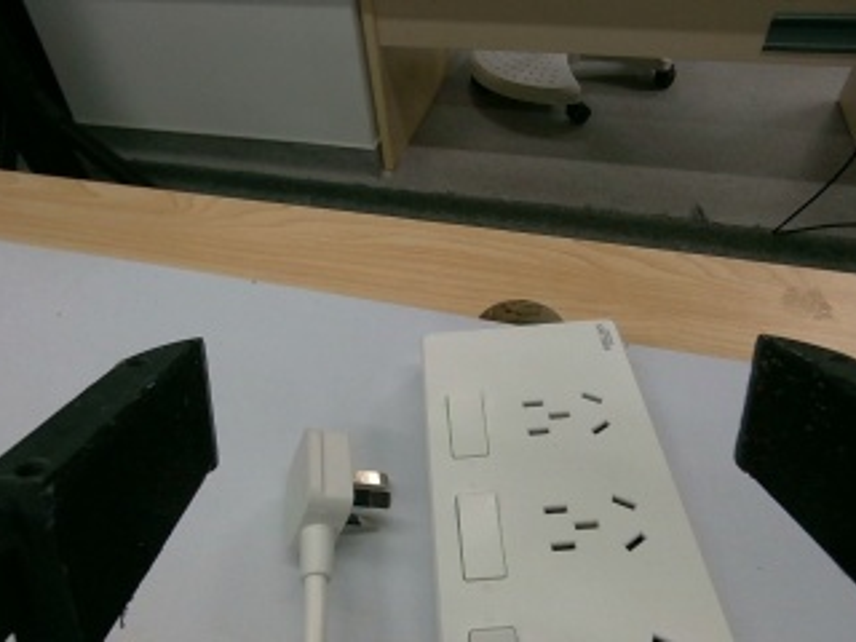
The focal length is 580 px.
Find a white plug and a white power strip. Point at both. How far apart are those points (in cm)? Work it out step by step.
White plug: at (327, 488), depth ≈ 19.6 cm
White power strip: at (568, 555), depth ≈ 18.5 cm
Gap in the image plane ≈ 8.1 cm
Depth gap = 19.6 - 18.5 = 1.1 cm
Straight-line distance = sqrt(gap in the image plane^2 + depth gap^2) = sqrt(8.1^2 + 1.1^2) = 8.2 cm
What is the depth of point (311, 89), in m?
1.401
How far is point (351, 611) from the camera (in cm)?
20.1
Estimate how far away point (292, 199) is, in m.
1.489
